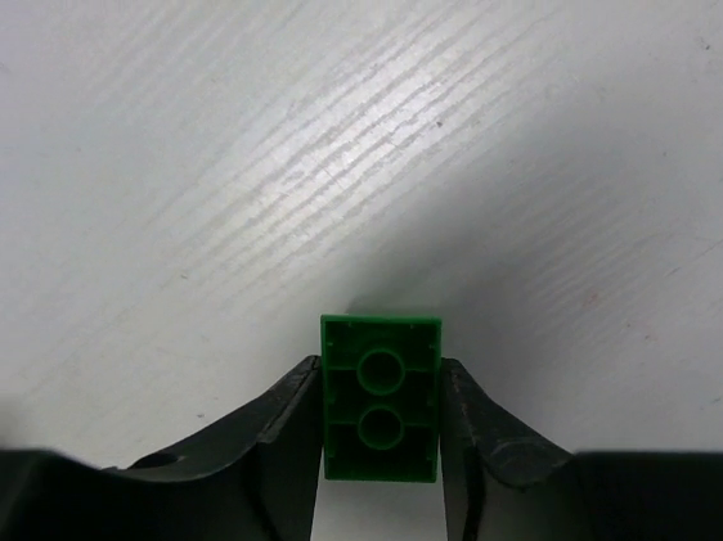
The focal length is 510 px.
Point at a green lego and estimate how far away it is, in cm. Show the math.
Pixel: (380, 360)
Opposite edges: (377, 479), (382, 317)
Size in the image = sqrt((382 - 377)^2 + (479 - 317)^2) = 162 px
Actual size ≈ 4.5 cm
Distance from the camera = focal length * actual size / size in the image = 510 * 4.5 / 162 = 14.2 cm
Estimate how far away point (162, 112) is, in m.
0.141
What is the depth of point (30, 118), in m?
0.143
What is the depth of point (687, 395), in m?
0.156
